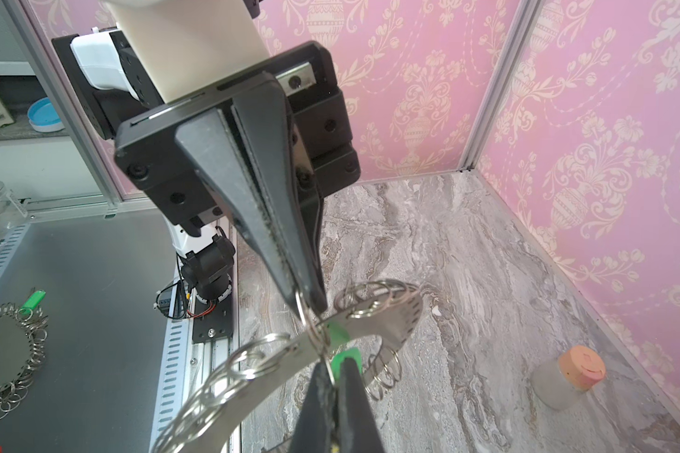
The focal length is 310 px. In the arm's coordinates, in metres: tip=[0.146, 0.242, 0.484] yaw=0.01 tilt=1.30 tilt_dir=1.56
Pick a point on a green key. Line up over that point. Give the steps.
Green key: at (347, 360)
Where the gripper would land: below the image
Gap right in the image ≈ 0.004 m
Gap up in the image ≈ 0.002 m
Image right, in the arm's axes = (cos(yaw), sin(yaw)) = (cos(0.01), sin(0.01)) = (1.000, 0.010)
Image up, in the arm's axes = (-sin(yaw), cos(yaw)) = (-0.010, 1.000)
Move = gap right × image right + gap up × image up = 0.004 × (1.000, 0.010) + 0.002 × (-0.010, 1.000) = (0.004, 0.002) m
Target = tip + move = (0.146, 0.242) + (0.004, 0.002) = (0.150, 0.244) m
Length of the move = √(0.004² + 0.002²) = 0.004 m
Lined up before the move (within 0.02 m)? 0.004 < 0.02, so yes
